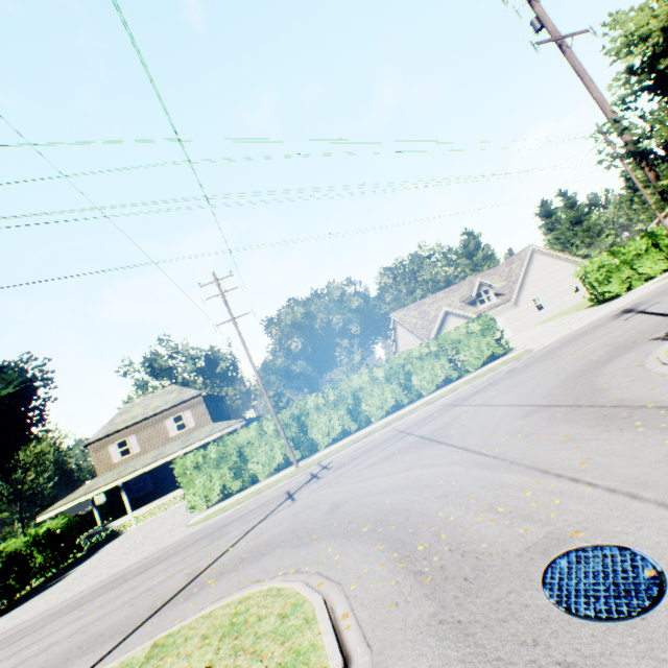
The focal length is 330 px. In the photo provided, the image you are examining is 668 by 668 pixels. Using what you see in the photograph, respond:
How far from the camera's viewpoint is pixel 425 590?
183 inches

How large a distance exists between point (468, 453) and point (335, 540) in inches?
157

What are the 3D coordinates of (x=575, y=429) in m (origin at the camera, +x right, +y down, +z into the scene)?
(5.20, 2.06, 7.19)

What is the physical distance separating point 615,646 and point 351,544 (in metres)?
4.79

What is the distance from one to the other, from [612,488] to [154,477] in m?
33.2

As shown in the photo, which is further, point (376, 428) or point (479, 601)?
point (376, 428)

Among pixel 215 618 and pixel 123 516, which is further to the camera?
pixel 123 516

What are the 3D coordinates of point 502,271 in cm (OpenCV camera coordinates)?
(1979, -729, 3922)

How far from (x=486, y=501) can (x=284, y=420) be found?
15.0m

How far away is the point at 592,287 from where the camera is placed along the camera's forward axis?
2609 cm

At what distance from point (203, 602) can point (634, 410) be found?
10121mm

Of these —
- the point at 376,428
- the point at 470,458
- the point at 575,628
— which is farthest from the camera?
the point at 376,428

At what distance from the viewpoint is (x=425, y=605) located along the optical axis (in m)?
4.37

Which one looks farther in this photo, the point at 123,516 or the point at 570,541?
the point at 123,516

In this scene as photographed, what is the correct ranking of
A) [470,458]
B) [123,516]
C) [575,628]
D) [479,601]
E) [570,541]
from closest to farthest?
1. [575,628]
2. [479,601]
3. [570,541]
4. [470,458]
5. [123,516]

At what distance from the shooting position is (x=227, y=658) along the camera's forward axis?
503 centimetres

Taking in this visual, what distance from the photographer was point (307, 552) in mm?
7453

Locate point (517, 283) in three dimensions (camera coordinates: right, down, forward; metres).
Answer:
(18.96, -5.24, 34.56)

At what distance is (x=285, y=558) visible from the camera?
767 cm

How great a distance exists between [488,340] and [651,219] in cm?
9059

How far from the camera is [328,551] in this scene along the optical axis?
7.04 m

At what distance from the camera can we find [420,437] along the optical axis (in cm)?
1251

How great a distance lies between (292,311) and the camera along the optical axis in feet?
235
